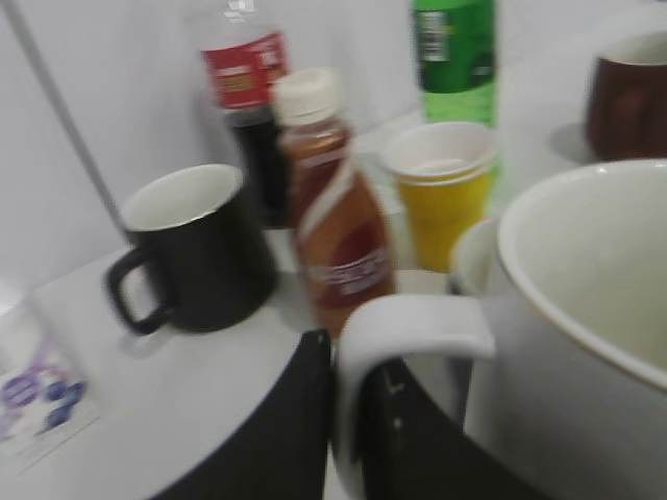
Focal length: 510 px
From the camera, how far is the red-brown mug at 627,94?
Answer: ~36.9 centimetres
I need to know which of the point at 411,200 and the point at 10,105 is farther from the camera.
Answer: the point at 10,105
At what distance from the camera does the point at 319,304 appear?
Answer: ~30.1 centimetres
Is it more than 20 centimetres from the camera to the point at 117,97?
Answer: yes
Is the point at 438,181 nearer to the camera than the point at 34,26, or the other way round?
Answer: the point at 438,181
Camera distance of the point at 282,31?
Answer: ~48.4 centimetres
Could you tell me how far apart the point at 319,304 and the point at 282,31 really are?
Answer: ~29.7 centimetres
